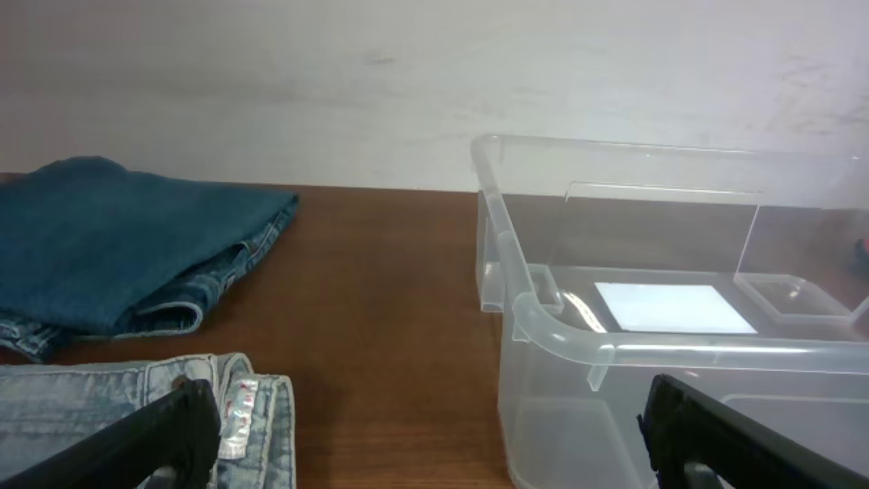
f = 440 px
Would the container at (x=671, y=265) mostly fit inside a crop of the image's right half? yes
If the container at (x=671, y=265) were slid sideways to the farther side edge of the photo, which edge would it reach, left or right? left
